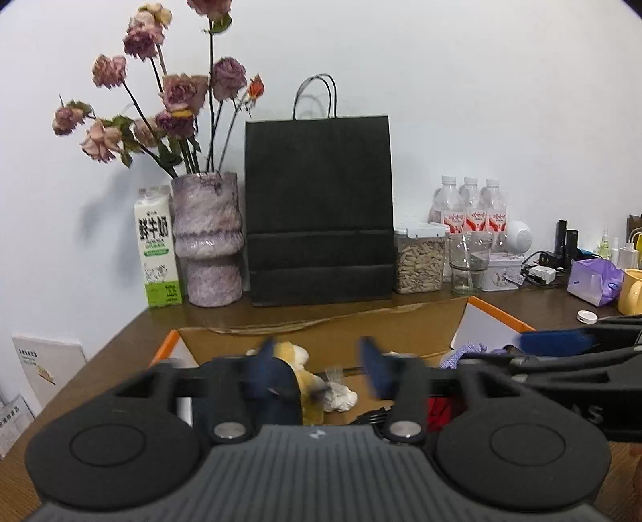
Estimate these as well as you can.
* **farther item, pixel (x=332, y=329) vs the milk carton at pixel (x=159, y=249):** The milk carton at pixel (x=159, y=249)
* **distance from camera to the open cardboard box at pixel (x=321, y=333):** 29.7 cm
* **pixel (x=289, y=17)/pixel (x=525, y=260) closer to camera:** Pixel (x=289, y=17)
* **more distant of pixel (x=159, y=292) / pixel (x=232, y=384):** Pixel (x=159, y=292)
* **the black paper bag at pixel (x=318, y=209) distance from lens:** 50.1 cm
* **pixel (x=534, y=65) camera range:** 52.7 cm
* **depth of pixel (x=370, y=156):** 47.7 cm
